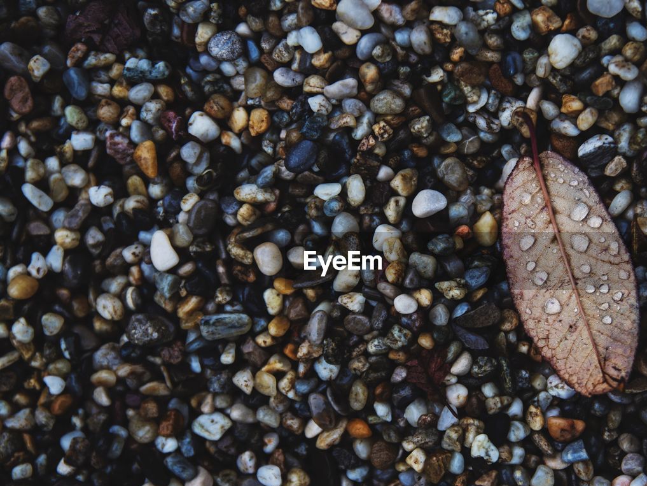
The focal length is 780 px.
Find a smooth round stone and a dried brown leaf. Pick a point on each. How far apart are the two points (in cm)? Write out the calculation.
Smooth round stone: pixel (224, 325), depth ~ 19.5 cm
Dried brown leaf: pixel (570, 274), depth ~ 18.5 cm
Difference across the image ~ 8.5 cm
Depth difference = 19.5 - 18.5 = 1.0 cm
Total distance = sqrt(difference across the image**2 + depth difference**2) = sqrt(8.5**2 + 1.0**2) = 8.6 cm
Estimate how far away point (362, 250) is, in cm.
19.5
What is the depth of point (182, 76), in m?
0.202
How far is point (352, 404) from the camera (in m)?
0.195
